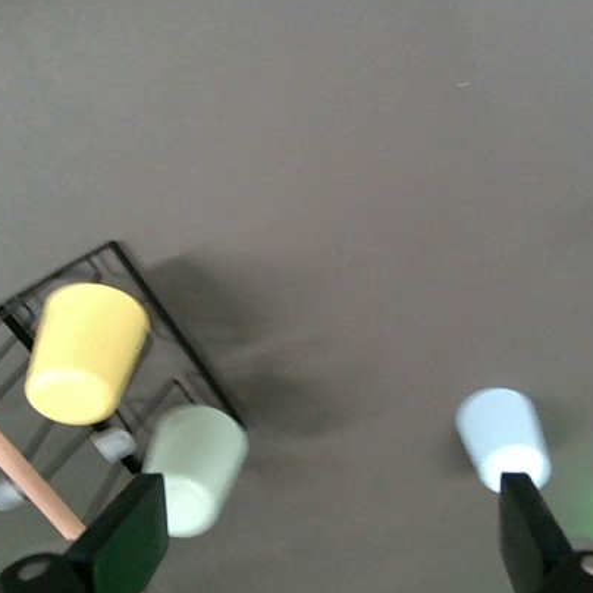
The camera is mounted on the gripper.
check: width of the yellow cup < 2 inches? nope
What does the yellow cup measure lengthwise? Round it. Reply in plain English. Best guess, 4 inches.
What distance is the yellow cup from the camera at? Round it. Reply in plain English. About 16 inches.
